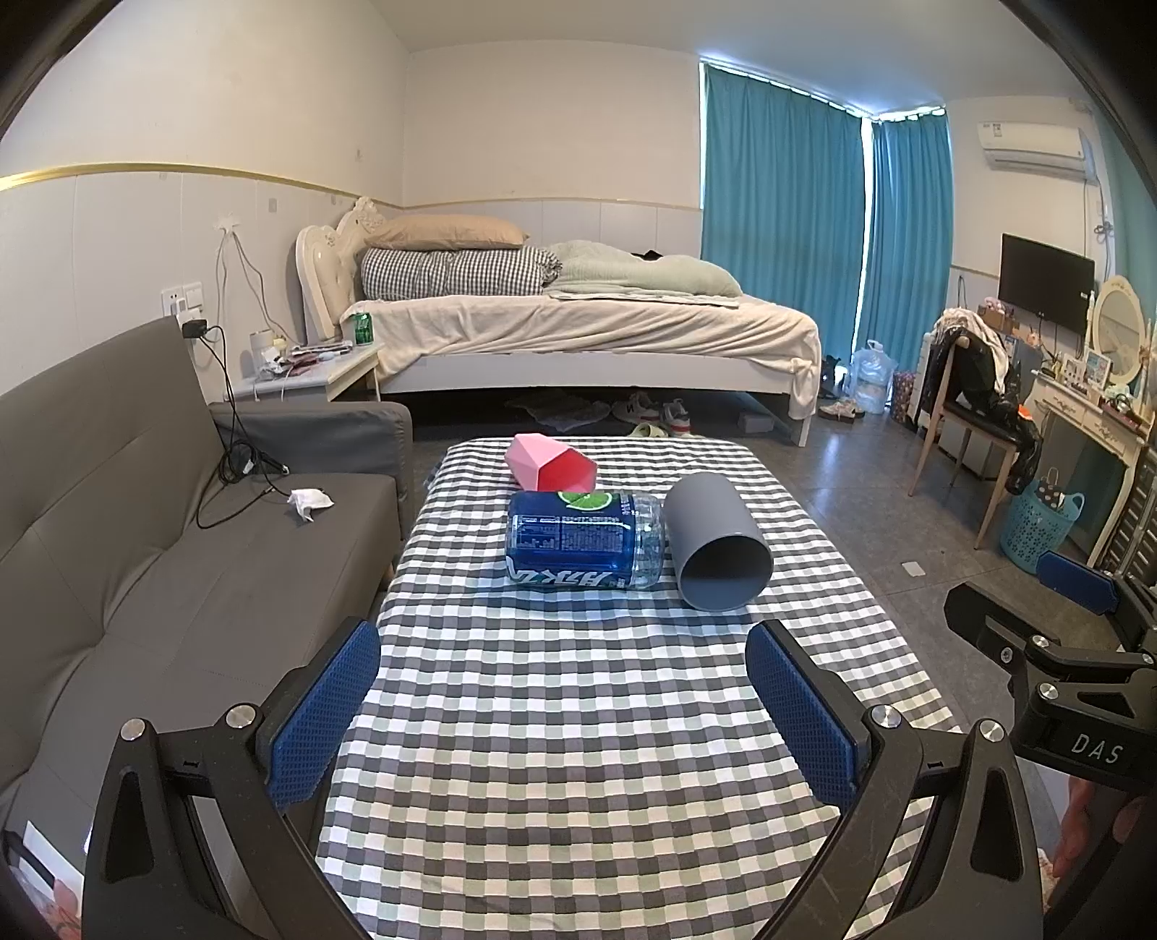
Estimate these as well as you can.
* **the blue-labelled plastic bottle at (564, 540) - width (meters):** 0.07
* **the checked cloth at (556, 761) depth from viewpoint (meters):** 0.21
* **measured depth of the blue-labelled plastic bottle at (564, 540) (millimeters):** 300
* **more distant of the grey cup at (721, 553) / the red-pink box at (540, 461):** red-pink box
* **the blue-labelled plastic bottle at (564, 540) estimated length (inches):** 4
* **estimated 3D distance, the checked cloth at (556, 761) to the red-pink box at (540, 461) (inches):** 10
